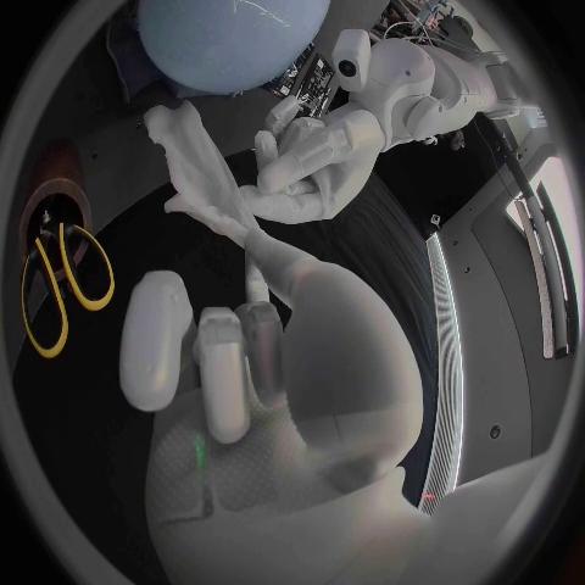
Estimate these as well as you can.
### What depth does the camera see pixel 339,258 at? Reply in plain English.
82.2 cm or so.

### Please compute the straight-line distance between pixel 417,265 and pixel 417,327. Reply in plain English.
Somewhere around 70.9 cm.

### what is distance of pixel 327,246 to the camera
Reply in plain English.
81.4 cm from the camera.

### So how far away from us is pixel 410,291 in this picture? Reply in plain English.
Around 109.5 cm.

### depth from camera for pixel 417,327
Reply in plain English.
97.5 cm or so.

